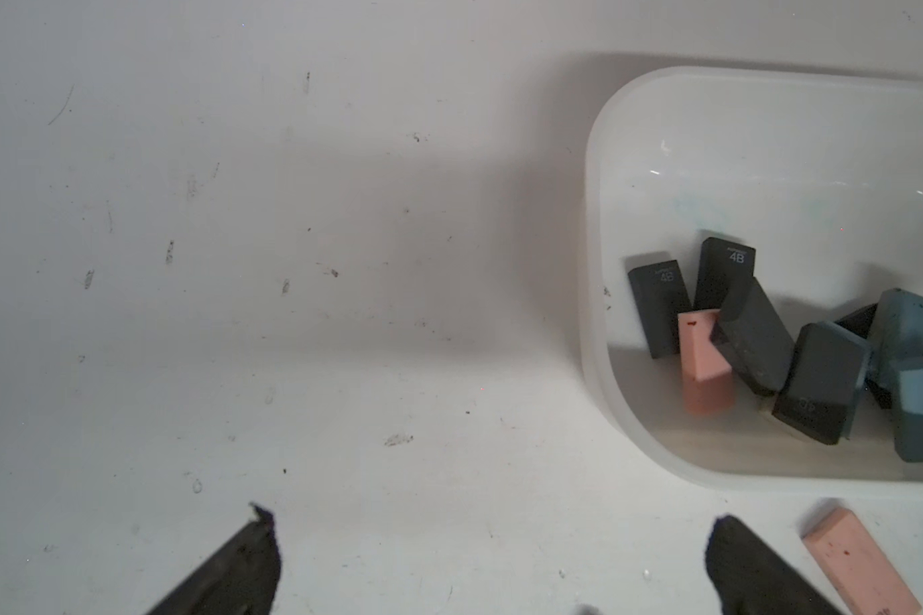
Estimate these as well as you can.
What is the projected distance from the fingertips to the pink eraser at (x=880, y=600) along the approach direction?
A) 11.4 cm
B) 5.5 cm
B
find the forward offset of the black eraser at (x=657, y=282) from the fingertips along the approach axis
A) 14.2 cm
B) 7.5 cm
A
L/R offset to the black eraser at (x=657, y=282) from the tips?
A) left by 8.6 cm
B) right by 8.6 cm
B
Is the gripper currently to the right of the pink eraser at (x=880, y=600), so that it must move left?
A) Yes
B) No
B
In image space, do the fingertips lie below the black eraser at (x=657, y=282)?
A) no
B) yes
B
